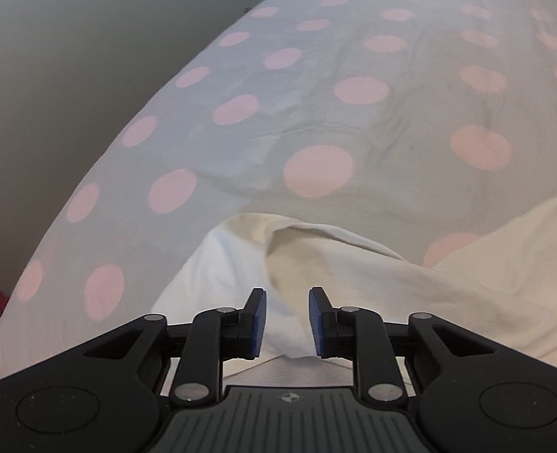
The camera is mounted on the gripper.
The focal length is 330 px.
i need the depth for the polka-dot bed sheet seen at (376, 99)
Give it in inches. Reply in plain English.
The distance from the camera to the polka-dot bed sheet seen at (376, 99) is 15.3 inches.
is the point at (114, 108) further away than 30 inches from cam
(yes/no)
yes
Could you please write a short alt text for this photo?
A black robotic gripper hovers over a cream cloth lying on a grey sheet with pink polka dots.
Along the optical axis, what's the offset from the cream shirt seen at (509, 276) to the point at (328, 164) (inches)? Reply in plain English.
The difference in camera distance, the point at (328, 164) minus the cream shirt seen at (509, 276), is 4.7 inches.
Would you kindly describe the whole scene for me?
A crumpled, cream-coloured piece of fabric lies on a light grey surface covered with pink dots. The black fingers of a gripper reach in from the bottom edge, in front of the fabric. A plain, darker grey area fills the upper left corner.
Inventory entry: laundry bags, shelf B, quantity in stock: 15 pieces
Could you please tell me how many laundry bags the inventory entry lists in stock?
15 pieces
